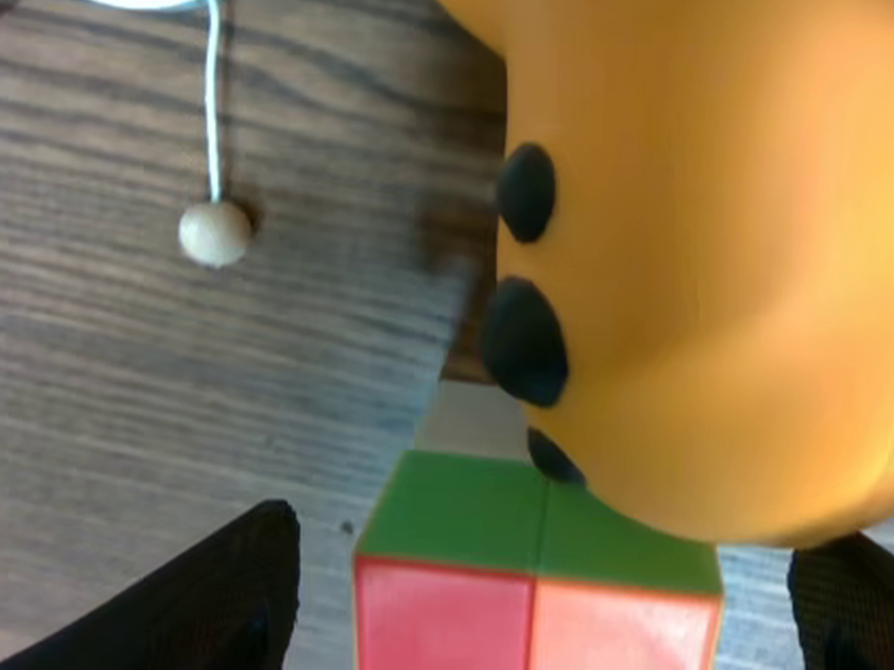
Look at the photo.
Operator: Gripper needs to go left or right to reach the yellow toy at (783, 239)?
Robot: right
